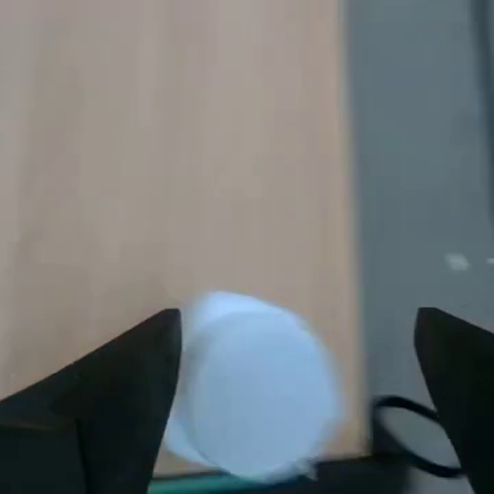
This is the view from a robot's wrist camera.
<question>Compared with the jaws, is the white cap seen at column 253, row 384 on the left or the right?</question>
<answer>left</answer>
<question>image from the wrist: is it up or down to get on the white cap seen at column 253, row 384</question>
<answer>down</answer>
